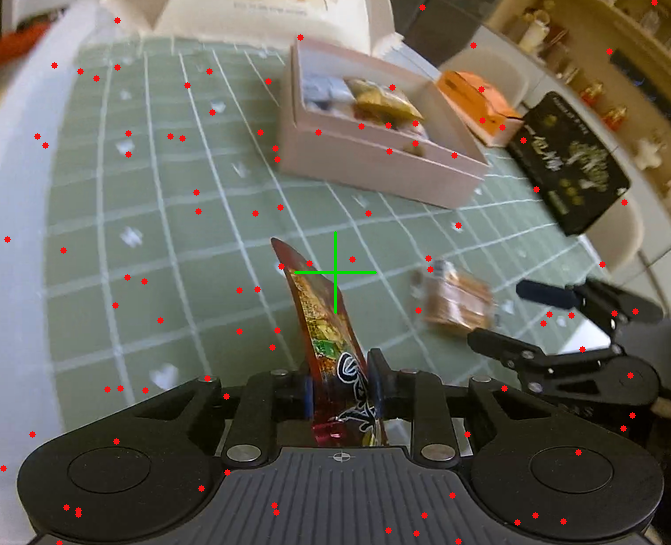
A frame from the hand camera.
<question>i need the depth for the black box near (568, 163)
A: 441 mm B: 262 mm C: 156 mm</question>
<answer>A: 441 mm</answer>
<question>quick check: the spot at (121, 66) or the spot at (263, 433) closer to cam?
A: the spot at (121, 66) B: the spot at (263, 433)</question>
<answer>B: the spot at (263, 433)</answer>
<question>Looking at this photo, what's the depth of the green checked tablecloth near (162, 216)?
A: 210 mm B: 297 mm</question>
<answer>A: 210 mm</answer>
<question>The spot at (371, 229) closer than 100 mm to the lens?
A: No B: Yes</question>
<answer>A: No</answer>
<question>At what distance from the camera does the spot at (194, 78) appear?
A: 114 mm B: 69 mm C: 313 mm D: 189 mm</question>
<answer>C: 313 mm</answer>
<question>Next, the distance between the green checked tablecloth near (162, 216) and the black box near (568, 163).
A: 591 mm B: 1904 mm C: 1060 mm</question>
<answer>A: 591 mm</answer>
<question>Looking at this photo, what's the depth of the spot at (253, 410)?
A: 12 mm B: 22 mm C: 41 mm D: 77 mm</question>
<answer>D: 77 mm</answer>
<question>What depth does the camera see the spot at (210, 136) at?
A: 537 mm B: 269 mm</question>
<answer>B: 269 mm</answer>
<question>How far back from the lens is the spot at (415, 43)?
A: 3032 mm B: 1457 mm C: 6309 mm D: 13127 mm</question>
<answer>B: 1457 mm</answer>
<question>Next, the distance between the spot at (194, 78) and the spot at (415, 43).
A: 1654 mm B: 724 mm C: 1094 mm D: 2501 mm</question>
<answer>A: 1654 mm</answer>
